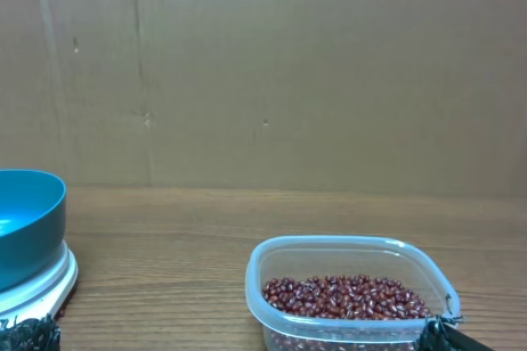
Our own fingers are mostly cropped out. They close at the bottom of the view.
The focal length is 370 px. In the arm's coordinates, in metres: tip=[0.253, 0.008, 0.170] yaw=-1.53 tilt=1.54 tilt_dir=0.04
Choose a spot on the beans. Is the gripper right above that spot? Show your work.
Beans: at (345, 296)
Where the gripper would land: below the picture
Error right in the picture ≈ 0.091 m
Error up in the picture ≈ 0.178 m
Picture right, in the arm's axes = (cos(yaw), sin(yaw)) = (cos(-1.53), sin(-1.53)) = (0.041, -0.999)
Picture up, in the arm's axes = (-sin(yaw), cos(yaw)) = (0.999, 0.041)
Move = error right × picture right + error up × picture up = 0.091 × (0.041, -0.999) + 0.178 × (0.999, 0.041) = (0.182, -0.084) m
Target = tip + move = (0.253, 0.008) + (0.182, -0.084) = (0.435, -0.076) m
Length of the move = √(0.182² + (-0.084)²) = 0.200 m
Lined up (within 0.02 m)? 0.200 ≥ 0.02, so no
